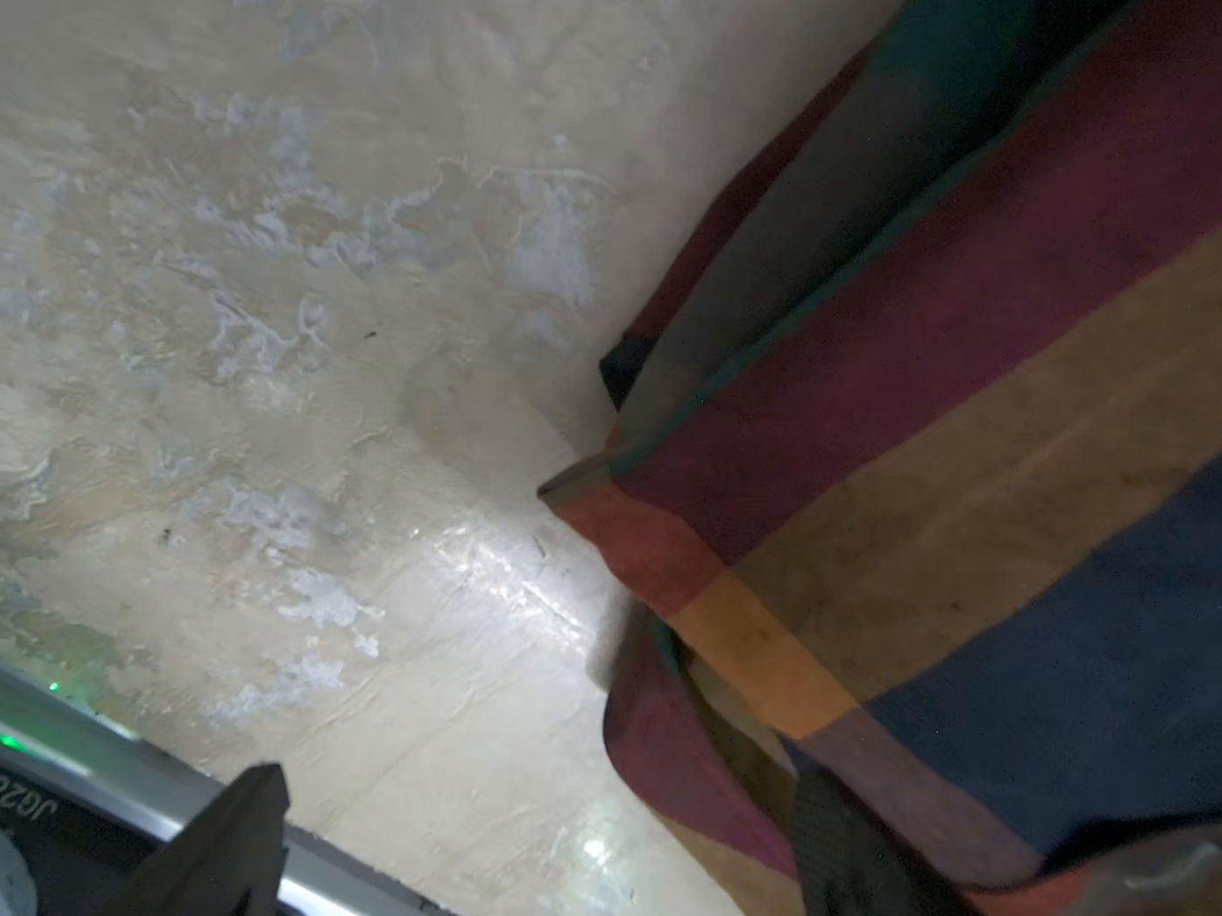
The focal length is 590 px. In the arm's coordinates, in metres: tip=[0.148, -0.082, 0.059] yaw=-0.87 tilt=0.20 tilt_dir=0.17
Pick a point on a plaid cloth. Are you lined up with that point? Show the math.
Plaid cloth: at (1162, 739)
Going straight down, the gripper lands at: (509, 621)
Offset right in the image: about 0.136 m
Offset up in the image: about -0.013 m
Image right, in the arm's axes = (cos(yaw), sin(yaw)) = (cos(-0.87), sin(-0.87)) = (0.645, -0.764)
Image up, in the arm's axes = (-sin(yaw), cos(yaw)) = (0.764, 0.645)
Move = offset right * image right + offset up * image up = 0.136 * (0.645, -0.764) + (-0.013) * (0.764, 0.645) = (0.078, -0.112) m
Goal = tip + move = (0.148, -0.082) + (0.078, -0.112) = (0.226, -0.194) m
Distance to move = sqrt(0.078^2 + (-0.112)^2) = 0.136 m
Lined up (within 0.02 m)? 0.136 >= 0.02, so no
